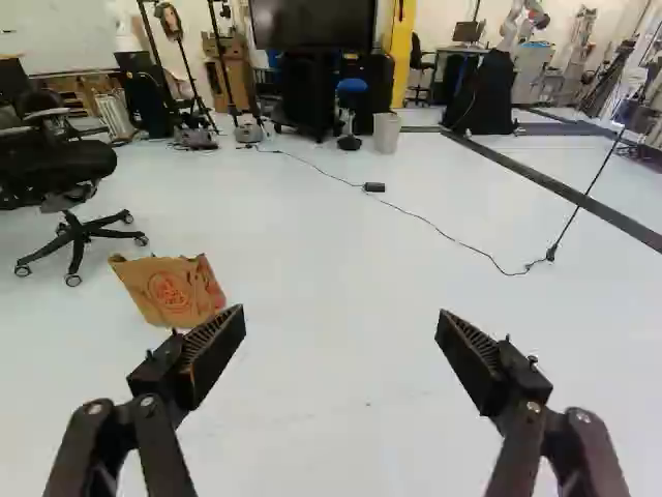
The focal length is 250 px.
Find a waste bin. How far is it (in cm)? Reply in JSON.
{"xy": [388, 134], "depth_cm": 275.3}
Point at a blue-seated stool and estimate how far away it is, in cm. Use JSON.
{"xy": [352, 85], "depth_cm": 238.4}
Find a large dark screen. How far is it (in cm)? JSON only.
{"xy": [312, 23], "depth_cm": 249.9}
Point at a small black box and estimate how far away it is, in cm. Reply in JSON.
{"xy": [374, 186], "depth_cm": 213.0}
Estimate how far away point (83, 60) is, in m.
3.48
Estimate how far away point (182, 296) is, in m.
1.05
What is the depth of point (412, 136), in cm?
347.6
